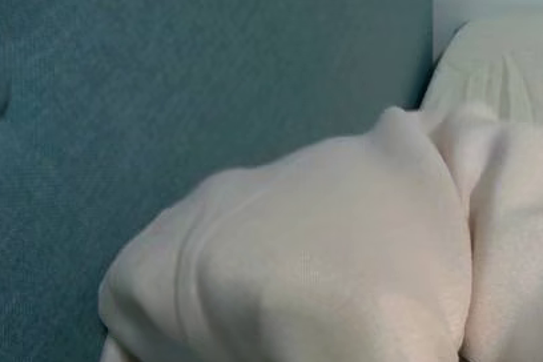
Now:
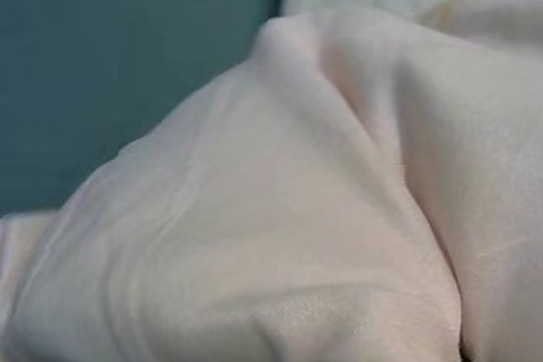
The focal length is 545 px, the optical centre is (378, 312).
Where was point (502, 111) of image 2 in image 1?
out of view
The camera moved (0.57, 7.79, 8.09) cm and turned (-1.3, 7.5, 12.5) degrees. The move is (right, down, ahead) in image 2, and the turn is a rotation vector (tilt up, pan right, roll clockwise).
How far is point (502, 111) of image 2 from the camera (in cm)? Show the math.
In image 1: out of view, so can't triangulate
Depth by eye ≈ 9.9 cm
